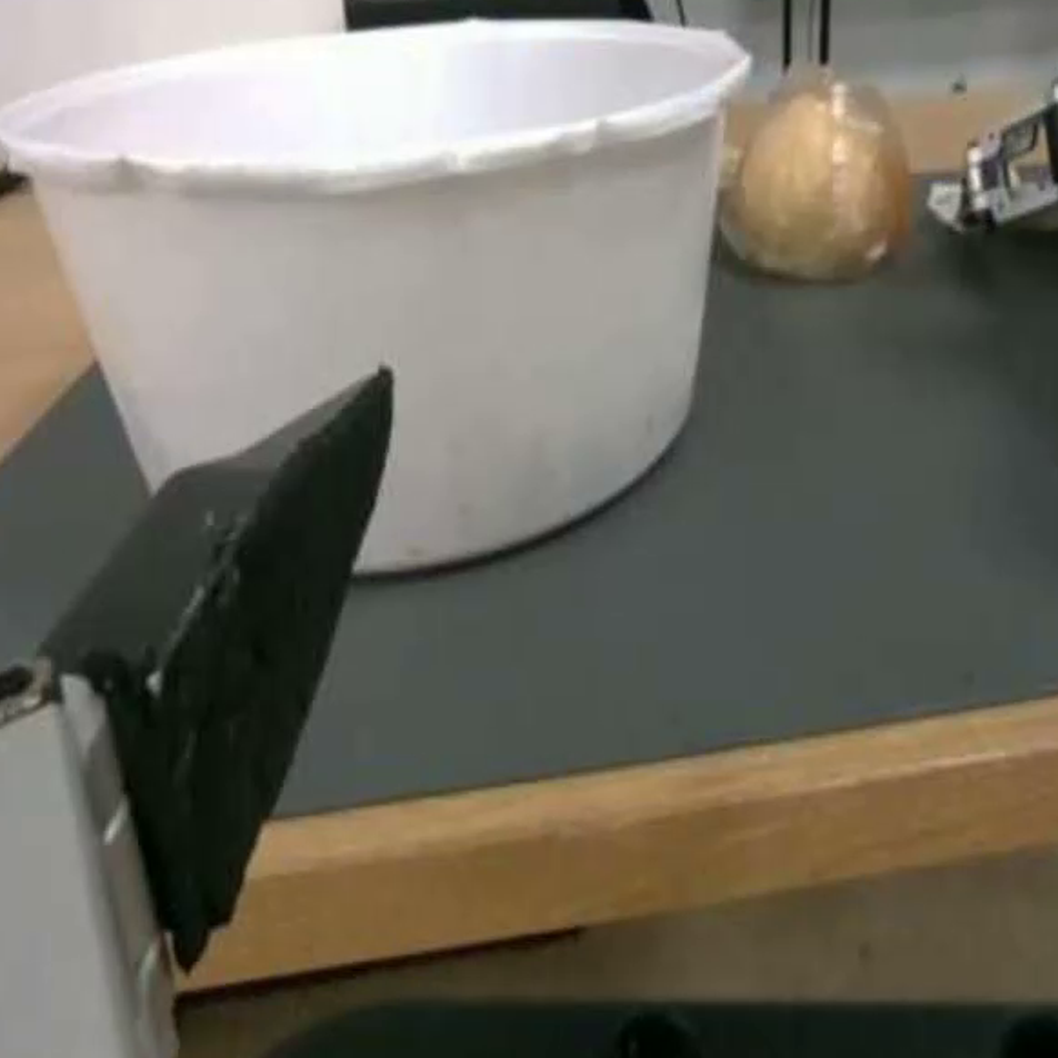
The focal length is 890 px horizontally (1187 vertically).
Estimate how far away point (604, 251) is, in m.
0.222
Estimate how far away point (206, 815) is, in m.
0.082
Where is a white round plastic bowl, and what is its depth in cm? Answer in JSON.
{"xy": [471, 208], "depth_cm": 19.6}
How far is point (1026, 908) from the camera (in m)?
1.110
